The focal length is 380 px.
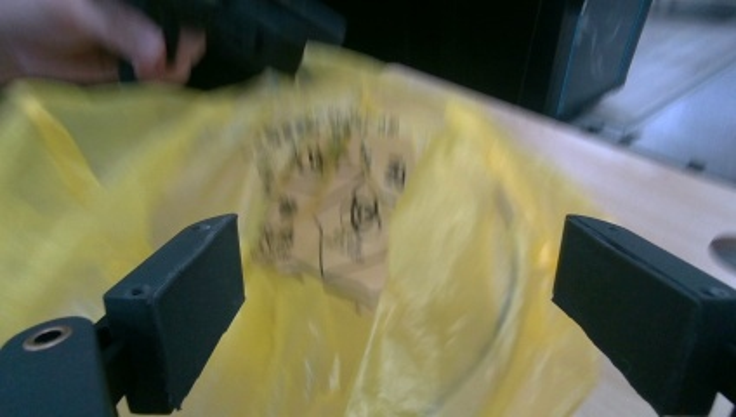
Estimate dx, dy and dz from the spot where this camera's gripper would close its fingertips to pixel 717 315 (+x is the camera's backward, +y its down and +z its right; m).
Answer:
(0.055, 0.010, 0.045)

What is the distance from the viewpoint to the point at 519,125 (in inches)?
18.80

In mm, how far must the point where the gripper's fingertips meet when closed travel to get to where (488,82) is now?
1490

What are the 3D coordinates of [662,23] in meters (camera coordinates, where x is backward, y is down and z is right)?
(-2.447, -1.206, 1.928)

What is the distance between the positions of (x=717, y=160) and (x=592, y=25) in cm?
67.8

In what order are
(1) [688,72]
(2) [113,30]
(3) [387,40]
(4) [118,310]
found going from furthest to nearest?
(1) [688,72]
(3) [387,40]
(2) [113,30]
(4) [118,310]

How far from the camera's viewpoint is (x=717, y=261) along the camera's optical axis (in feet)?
0.955

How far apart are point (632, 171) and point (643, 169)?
11mm

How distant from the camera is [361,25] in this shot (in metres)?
1.303

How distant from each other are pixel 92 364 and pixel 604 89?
2015 millimetres

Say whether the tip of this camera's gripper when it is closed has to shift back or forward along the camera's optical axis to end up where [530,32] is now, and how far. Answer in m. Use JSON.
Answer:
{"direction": "forward", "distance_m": 1.154}

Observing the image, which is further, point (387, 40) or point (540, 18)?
point (387, 40)

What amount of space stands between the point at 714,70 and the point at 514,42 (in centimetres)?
137.0

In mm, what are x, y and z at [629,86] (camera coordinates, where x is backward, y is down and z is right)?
(-1860, -607, 1303)

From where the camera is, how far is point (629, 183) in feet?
1.218

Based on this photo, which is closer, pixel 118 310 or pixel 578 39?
pixel 118 310

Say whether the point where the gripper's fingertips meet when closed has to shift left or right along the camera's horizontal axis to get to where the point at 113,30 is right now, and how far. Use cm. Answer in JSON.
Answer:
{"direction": "left", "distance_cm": 15.2}

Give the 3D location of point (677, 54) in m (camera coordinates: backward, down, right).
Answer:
(-2.069, -0.847, 1.716)

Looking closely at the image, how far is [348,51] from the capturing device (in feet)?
4.349

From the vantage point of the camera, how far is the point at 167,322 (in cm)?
6.2

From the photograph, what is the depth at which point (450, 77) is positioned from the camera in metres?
1.515

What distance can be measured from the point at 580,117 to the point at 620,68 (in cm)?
26.5

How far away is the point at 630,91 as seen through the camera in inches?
71.67

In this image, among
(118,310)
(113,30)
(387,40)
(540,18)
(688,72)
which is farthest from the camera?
(688,72)

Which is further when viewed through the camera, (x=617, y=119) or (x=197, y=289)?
(x=617, y=119)

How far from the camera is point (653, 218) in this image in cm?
33.3

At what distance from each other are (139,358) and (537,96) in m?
1.565
